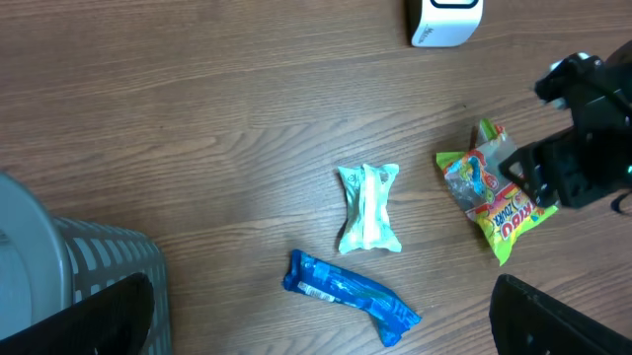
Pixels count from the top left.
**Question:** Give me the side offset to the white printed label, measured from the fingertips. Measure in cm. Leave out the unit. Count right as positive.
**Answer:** -0.6

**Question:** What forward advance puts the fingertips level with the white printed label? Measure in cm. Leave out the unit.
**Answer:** 22.7

